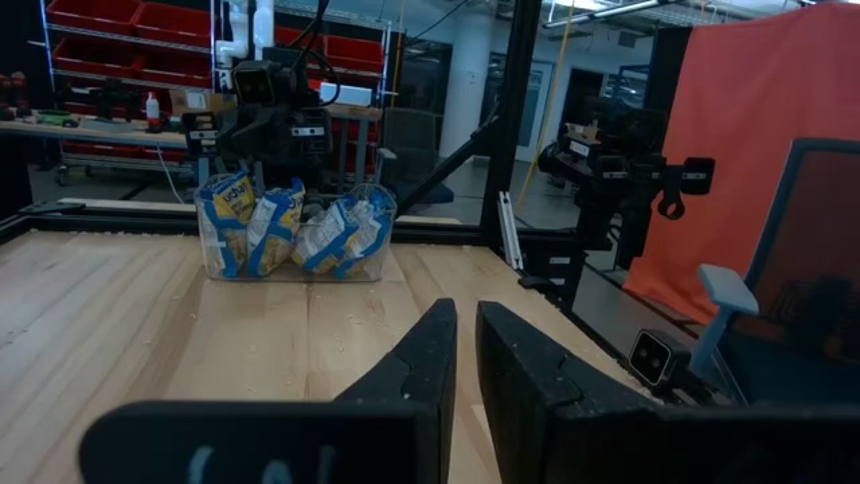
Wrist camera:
(1) Any idea how wide the packet at (x=276, y=219) is? Reply in plain English.
Solution: I'd estimate 2.3 inches.
(2) i need the depth for the packet at (x=276, y=219)
Reply in plain English.
Solution: It's 21.0 inches away.
